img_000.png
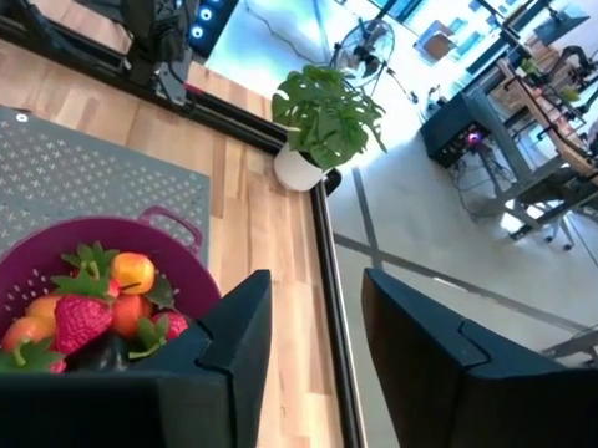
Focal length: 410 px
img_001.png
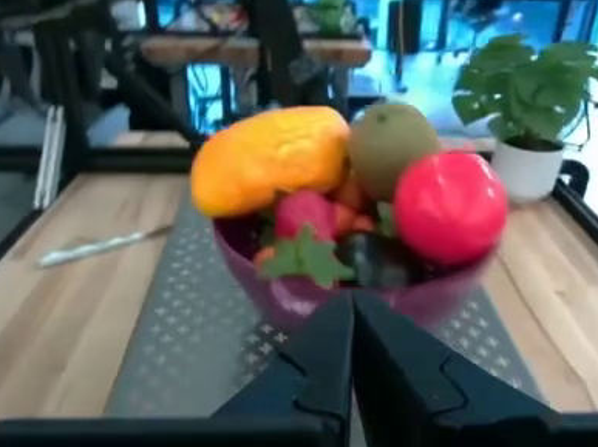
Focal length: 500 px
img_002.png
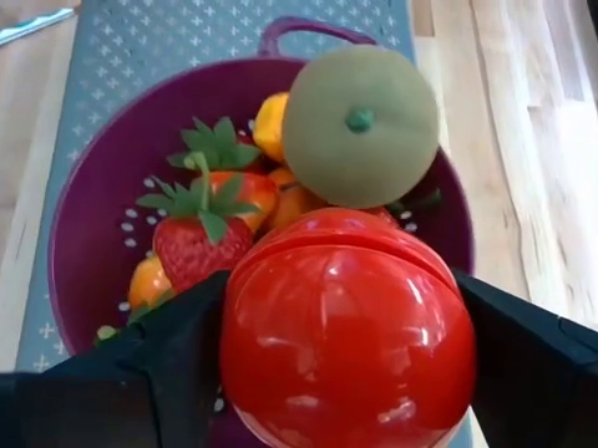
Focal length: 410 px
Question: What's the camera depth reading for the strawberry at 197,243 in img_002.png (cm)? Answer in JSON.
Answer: {"value_cm": 12.9}

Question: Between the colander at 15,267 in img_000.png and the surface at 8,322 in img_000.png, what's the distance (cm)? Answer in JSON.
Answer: {"value_cm": 3.4}

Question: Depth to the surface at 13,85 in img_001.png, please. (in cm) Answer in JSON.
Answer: {"value_cm": 48.6}

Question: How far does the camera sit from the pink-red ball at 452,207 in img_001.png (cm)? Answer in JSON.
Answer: {"value_cm": 22.3}

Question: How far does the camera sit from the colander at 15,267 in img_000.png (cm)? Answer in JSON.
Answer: {"value_cm": 24.3}

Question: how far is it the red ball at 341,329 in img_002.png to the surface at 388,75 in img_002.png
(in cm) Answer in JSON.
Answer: {"value_cm": 7.9}

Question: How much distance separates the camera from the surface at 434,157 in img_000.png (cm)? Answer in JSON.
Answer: {"value_cm": 377.9}

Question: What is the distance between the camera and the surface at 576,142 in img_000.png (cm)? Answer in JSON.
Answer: {"value_cm": 332.9}

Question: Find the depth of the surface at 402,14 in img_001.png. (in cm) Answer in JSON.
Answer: {"value_cm": 430.9}

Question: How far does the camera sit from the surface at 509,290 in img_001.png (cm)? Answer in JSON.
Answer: {"value_cm": 54.2}

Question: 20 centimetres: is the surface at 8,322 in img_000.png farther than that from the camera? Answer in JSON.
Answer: {"value": true}

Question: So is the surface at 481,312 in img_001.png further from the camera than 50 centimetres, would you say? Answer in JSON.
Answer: {"value": false}

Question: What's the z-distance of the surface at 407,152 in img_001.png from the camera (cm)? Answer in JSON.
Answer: {"value_cm": 25.7}

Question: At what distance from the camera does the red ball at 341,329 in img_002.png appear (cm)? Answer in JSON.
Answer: {"value_cm": 7.2}

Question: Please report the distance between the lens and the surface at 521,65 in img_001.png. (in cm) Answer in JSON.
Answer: {"value_cm": 61.9}

